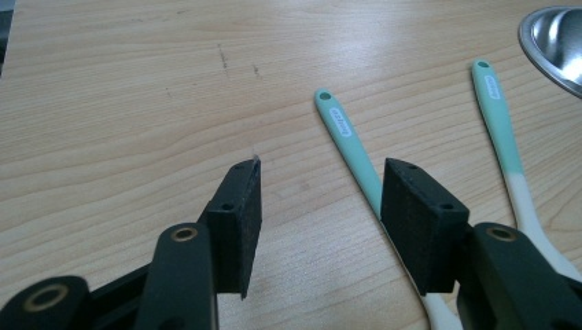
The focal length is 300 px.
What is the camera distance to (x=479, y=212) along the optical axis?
0.537 ft

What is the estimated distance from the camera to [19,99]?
0.198 m

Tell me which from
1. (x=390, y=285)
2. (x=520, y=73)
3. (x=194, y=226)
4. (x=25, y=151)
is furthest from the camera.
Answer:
(x=520, y=73)

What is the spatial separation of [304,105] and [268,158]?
1.96 inches

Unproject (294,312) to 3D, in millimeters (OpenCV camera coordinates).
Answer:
(1, 66, 133)

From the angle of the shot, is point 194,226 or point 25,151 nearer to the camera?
point 194,226

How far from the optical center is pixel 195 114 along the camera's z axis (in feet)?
0.641

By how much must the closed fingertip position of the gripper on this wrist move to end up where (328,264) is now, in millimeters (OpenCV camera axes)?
(9, 41, 32)

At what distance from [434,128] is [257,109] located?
4.65 inches

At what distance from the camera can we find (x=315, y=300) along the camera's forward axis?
13.6 centimetres

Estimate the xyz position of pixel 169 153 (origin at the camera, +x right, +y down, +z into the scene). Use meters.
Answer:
(-0.073, -0.007, 0.178)

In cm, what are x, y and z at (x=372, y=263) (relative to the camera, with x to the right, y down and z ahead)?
(4.0, 4.8, 14.6)

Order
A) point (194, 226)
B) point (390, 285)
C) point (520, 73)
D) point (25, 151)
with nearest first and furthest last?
point (194, 226) → point (390, 285) → point (25, 151) → point (520, 73)

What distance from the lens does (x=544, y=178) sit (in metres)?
0.178

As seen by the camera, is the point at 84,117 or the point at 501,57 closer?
the point at 84,117

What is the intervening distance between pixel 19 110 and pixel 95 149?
66 mm

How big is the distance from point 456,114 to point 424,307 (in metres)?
0.131

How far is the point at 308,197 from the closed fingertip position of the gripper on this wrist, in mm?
53

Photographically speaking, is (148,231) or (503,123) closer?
(148,231)

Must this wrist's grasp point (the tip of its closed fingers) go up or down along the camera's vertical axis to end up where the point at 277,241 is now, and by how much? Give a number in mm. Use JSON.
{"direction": "down", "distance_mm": 31}

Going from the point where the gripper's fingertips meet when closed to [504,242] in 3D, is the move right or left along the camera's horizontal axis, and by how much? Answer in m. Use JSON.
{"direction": "right", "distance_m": 0.037}

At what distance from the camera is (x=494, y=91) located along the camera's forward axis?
0.206 m

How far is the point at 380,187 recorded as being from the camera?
0.163 metres

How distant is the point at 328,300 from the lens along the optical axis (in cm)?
13.6

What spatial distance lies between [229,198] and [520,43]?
29.6 centimetres

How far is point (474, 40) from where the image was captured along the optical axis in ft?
0.826

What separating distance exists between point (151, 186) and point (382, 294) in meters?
0.133
